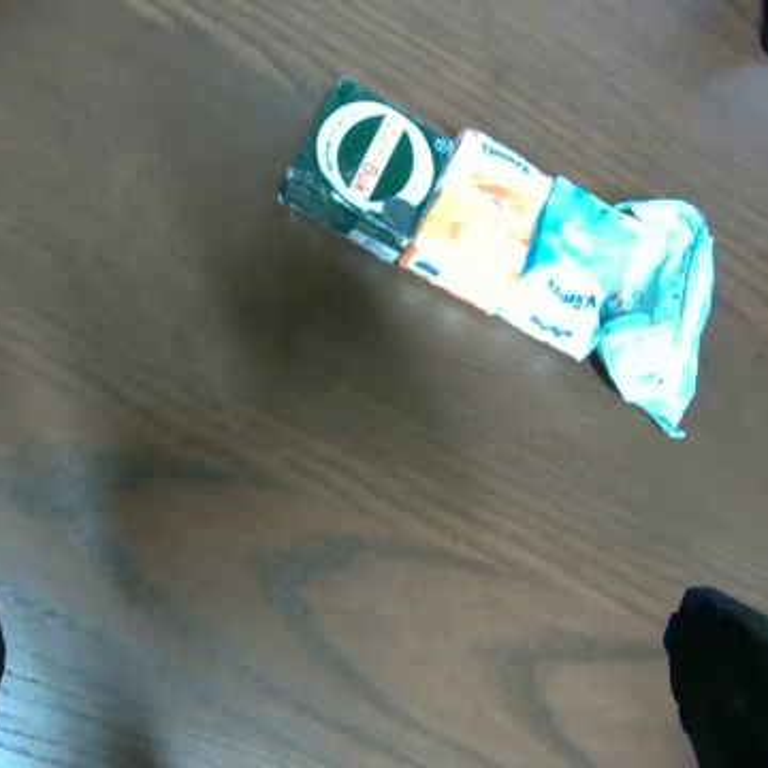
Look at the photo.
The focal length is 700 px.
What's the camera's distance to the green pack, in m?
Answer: Approx. 0.304 metres.
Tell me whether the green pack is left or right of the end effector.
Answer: Right.
